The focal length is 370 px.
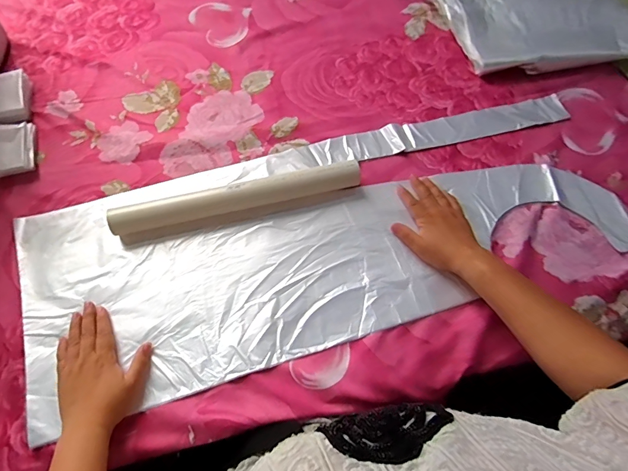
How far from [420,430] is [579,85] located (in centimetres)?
67.1

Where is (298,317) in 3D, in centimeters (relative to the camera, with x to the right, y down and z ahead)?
(-2.2, 10.7, 49.2)

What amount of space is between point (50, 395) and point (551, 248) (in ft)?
2.256

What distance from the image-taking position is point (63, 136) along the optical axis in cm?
57.6

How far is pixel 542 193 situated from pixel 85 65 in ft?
2.594

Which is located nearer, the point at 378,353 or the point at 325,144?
the point at 378,353

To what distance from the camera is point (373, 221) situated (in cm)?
55.6

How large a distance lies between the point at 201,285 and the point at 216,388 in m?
0.134

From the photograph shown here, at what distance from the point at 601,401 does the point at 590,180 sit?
0.400 metres

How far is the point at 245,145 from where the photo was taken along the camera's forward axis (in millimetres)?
595

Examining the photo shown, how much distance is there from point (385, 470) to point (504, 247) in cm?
40.3

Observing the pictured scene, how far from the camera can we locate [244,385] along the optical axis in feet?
1.474

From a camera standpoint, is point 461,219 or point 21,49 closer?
point 461,219

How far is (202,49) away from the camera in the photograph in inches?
26.44

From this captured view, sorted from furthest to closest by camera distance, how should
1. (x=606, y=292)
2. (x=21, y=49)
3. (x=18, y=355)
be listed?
1. (x=21, y=49)
2. (x=606, y=292)
3. (x=18, y=355)

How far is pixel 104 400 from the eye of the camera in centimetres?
39.7

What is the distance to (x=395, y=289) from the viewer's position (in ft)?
1.694

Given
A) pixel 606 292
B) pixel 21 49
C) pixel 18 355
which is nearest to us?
pixel 18 355

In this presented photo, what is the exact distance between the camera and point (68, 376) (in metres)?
0.419

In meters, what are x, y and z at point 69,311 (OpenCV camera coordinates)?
(-0.322, 0.100, 0.466)

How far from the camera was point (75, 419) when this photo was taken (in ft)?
1.250

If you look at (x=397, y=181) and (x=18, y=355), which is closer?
(x=18, y=355)

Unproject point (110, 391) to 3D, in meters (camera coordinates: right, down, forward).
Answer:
(-0.230, 0.176, 0.405)
